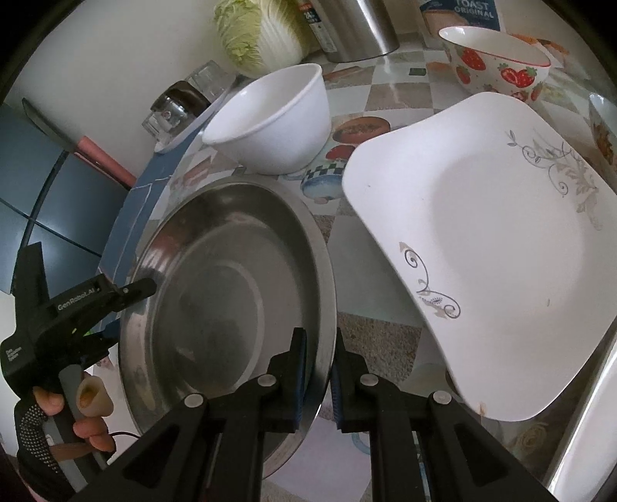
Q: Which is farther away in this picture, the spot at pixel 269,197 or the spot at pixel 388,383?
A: the spot at pixel 269,197
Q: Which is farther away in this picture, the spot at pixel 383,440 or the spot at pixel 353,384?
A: the spot at pixel 353,384
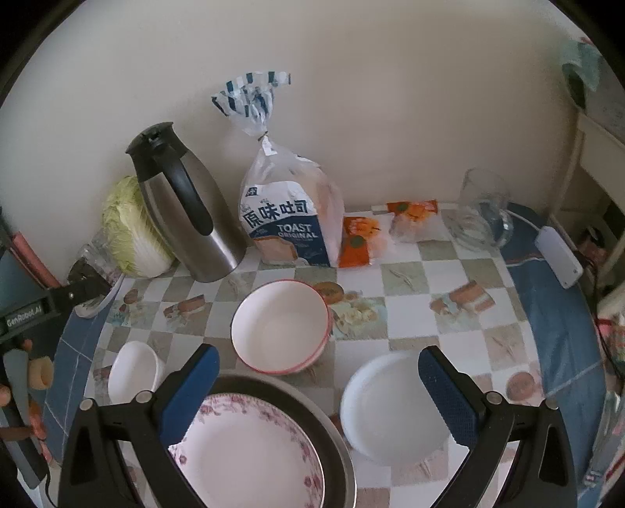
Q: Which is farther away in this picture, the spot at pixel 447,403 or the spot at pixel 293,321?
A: the spot at pixel 293,321
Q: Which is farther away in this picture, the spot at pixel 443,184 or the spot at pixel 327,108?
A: the spot at pixel 443,184
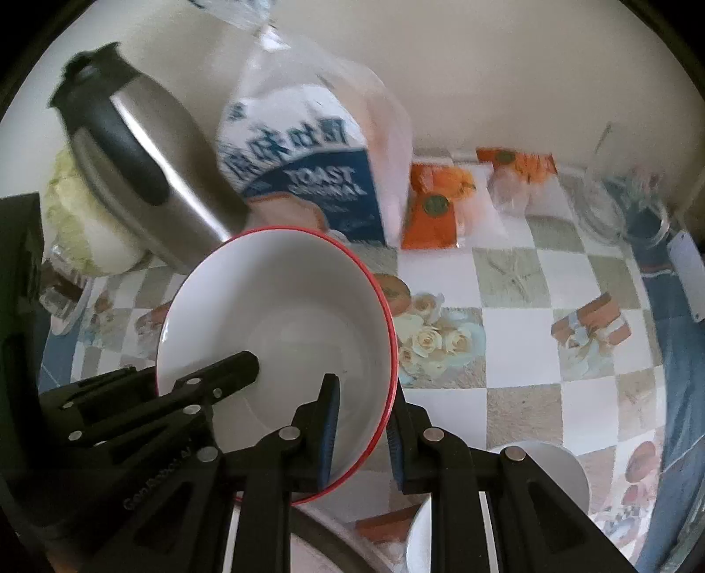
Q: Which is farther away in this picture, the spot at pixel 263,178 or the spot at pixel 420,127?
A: the spot at pixel 420,127
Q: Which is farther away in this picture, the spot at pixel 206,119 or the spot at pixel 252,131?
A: the spot at pixel 206,119
